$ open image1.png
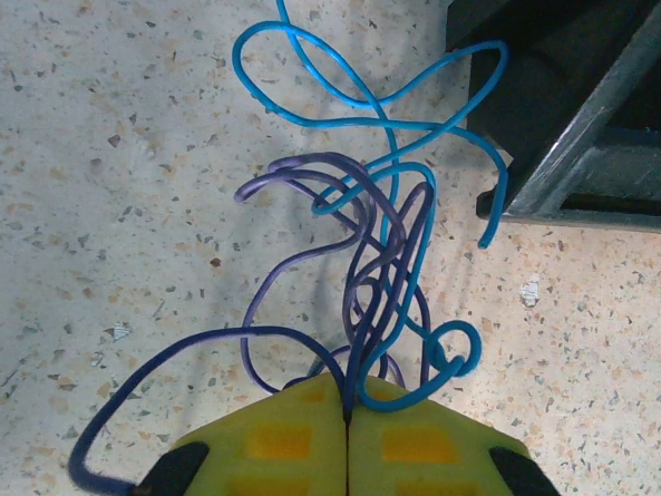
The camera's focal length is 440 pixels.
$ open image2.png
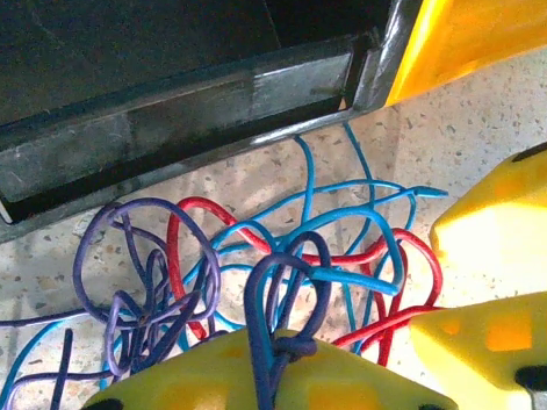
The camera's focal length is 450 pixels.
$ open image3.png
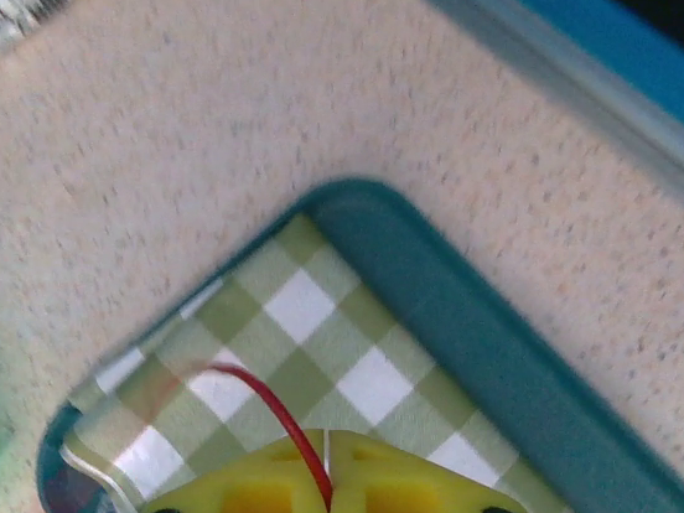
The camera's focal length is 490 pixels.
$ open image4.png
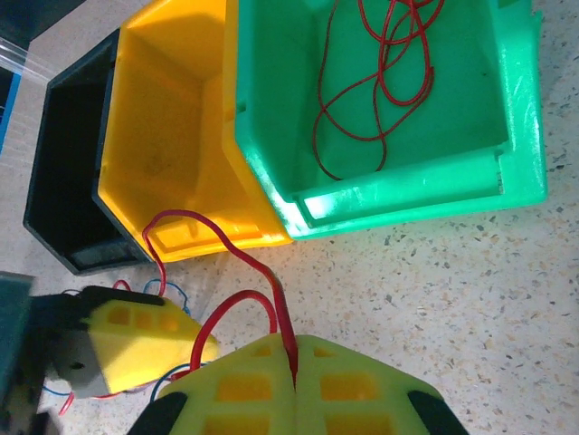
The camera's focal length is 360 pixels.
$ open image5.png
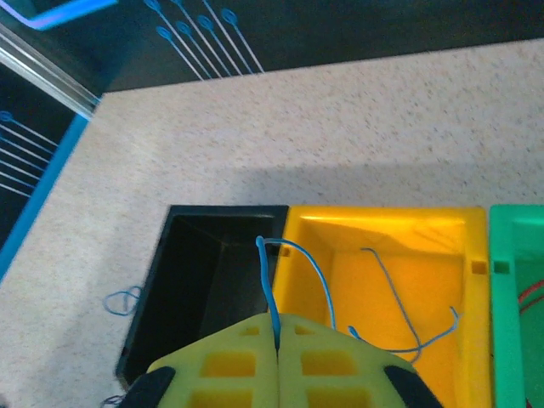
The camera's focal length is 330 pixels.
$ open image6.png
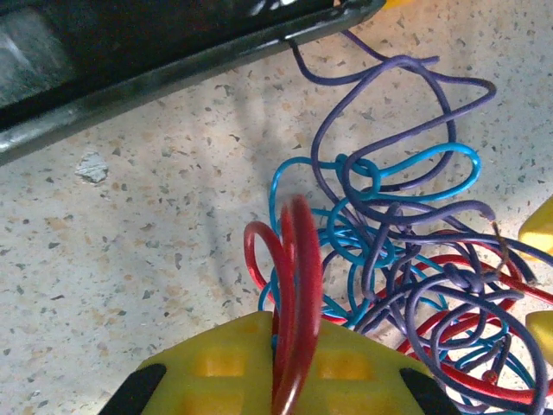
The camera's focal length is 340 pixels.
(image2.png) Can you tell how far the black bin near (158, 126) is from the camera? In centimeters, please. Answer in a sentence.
The estimated depth of the black bin near (158, 126) from the camera is 9.9 cm.
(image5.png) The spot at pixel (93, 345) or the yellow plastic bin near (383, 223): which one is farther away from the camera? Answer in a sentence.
Between the spot at pixel (93, 345) and the yellow plastic bin near (383, 223), the more distant from the lens is the spot at pixel (93, 345).
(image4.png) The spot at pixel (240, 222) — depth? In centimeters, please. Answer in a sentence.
Relative to the camera, the spot at pixel (240, 222) sits at a depth of 21.3 cm.
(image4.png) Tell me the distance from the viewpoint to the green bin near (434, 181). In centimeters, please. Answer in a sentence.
The camera is separated from the green bin near (434, 181) by 15.4 cm.
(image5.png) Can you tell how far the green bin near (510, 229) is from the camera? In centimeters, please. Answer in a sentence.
Seen from the camera, the green bin near (510, 229) lies at a depth of 17.0 cm.
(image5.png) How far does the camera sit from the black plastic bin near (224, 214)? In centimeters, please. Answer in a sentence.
The black plastic bin near (224, 214) is at a depth of 26.5 cm.
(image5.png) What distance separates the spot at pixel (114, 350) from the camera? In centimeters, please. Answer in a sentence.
The distance from the camera to the spot at pixel (114, 350) comes out to 36.2 cm.
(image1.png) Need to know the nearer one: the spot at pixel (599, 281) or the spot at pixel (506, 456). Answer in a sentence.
Between the spot at pixel (599, 281) and the spot at pixel (506, 456), the one more in the foreground is the spot at pixel (506, 456).
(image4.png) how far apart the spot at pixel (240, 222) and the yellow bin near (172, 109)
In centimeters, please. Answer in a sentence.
The real-world distance between the spot at pixel (240, 222) and the yellow bin near (172, 109) is approximately 13.7 cm.
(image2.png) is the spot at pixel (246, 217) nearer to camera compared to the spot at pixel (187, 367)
No.
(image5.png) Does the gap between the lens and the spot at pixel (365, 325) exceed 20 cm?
Yes.
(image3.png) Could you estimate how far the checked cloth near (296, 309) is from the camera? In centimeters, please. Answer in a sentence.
The checked cloth near (296, 309) appears at a camera distance of 21.8 cm.
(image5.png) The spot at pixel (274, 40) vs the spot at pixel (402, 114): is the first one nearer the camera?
No.
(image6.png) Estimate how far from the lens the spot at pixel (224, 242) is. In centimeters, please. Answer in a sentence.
The spot at pixel (224, 242) has a depth from the camera of 10.9 cm.
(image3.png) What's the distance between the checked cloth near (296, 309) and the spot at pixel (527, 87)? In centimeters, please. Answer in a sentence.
In the real scene, the checked cloth near (296, 309) and the spot at pixel (527, 87) are separated by 15.8 cm, point to point.
